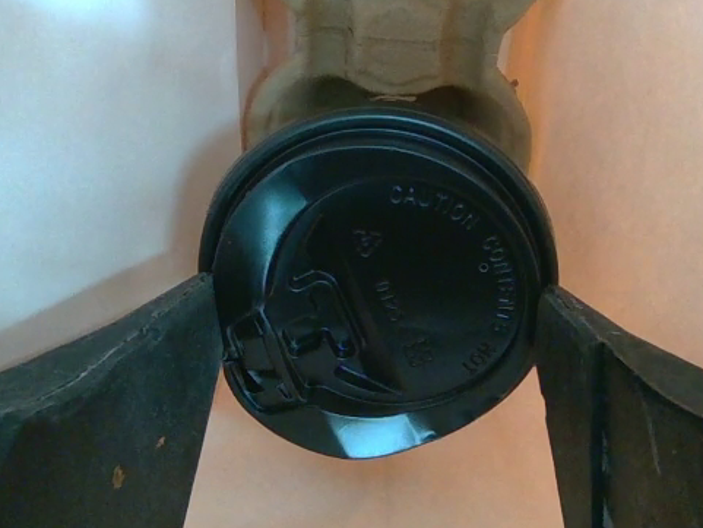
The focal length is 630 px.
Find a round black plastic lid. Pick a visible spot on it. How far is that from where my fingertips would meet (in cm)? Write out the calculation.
Where the fingertips would meet: at (377, 293), depth ≈ 14.9 cm
Round black plastic lid: at (376, 256), depth ≈ 13.7 cm
Ahead = object depth - fingertip depth = 13.7 - 14.9 = -1.2 cm
Right of the fingertips ≈ 0.0 cm
Down from the fingertips ≈ -0.9 cm
Straight-line distance = sqrt(ahead^2 + right^2 + down^2) = sqrt((-1.2)^2 + 0.0^2 + (-0.9)^2) = 1.5 cm
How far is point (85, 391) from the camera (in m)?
0.084
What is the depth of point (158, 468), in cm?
10.8
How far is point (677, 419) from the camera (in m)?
0.070
